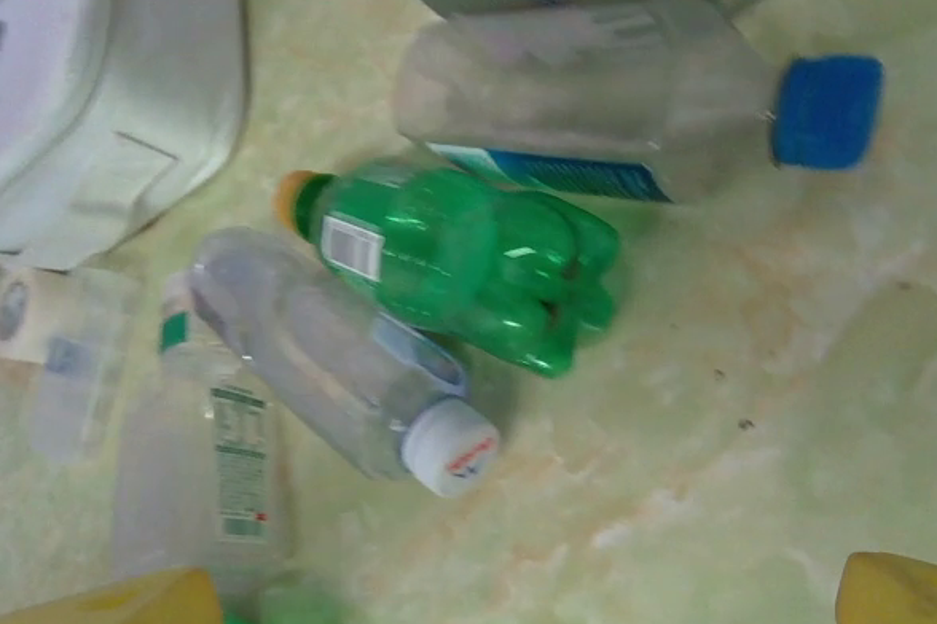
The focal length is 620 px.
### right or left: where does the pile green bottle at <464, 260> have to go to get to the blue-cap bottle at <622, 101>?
right

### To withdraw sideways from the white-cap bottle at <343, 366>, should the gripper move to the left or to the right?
right

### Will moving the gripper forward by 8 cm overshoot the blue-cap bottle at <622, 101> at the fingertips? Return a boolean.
false

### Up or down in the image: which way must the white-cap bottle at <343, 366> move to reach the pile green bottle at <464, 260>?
up

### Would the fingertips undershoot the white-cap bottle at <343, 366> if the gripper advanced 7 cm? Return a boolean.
true

